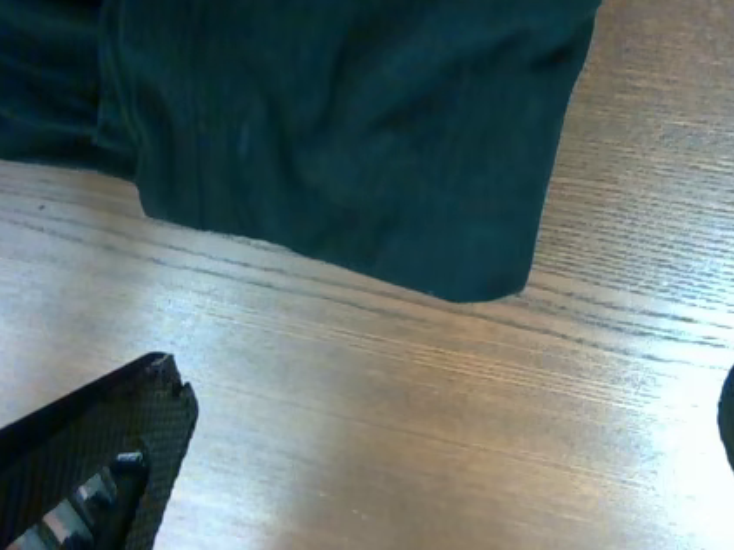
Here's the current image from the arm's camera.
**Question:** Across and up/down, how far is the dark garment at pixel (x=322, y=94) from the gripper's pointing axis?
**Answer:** left by 4.3 centimetres and up by 3.7 centimetres

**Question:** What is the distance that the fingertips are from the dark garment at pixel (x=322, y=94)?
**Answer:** roughly 12.5 centimetres

